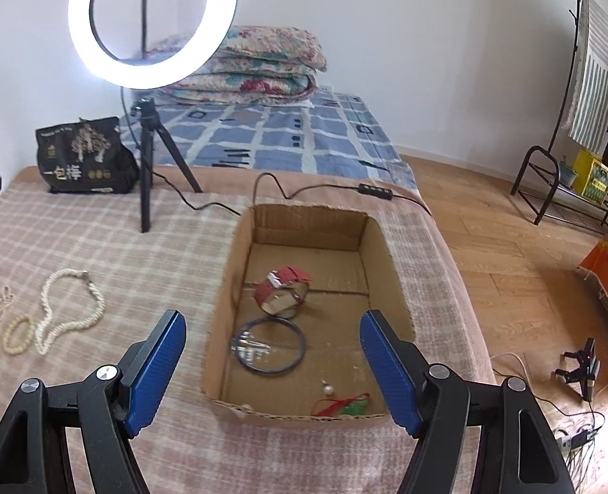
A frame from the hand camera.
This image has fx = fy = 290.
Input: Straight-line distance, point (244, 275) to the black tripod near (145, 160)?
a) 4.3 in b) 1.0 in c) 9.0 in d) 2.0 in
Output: c) 9.0 in
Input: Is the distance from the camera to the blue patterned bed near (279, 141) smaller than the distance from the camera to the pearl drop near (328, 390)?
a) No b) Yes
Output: a) No
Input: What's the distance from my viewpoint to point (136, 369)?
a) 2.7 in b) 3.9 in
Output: a) 2.7 in
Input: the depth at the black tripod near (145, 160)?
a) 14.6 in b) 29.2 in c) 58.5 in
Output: a) 14.6 in
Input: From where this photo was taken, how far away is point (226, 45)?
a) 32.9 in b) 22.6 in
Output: a) 32.9 in
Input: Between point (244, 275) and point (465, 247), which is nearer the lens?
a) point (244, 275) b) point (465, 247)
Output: a) point (244, 275)
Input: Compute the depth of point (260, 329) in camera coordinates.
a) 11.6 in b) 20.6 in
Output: a) 11.6 in
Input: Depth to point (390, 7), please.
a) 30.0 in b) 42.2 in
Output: b) 42.2 in
